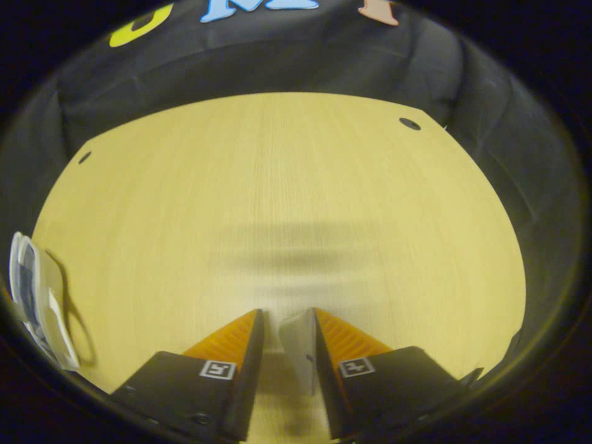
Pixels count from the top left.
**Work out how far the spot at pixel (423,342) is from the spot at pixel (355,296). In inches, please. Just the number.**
3.9

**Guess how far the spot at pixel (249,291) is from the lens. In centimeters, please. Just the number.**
14.9

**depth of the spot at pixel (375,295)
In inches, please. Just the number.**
6.0

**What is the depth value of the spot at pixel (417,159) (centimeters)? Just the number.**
25.9

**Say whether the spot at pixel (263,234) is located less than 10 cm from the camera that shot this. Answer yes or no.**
No

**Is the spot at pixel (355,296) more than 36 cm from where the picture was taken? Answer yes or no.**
No

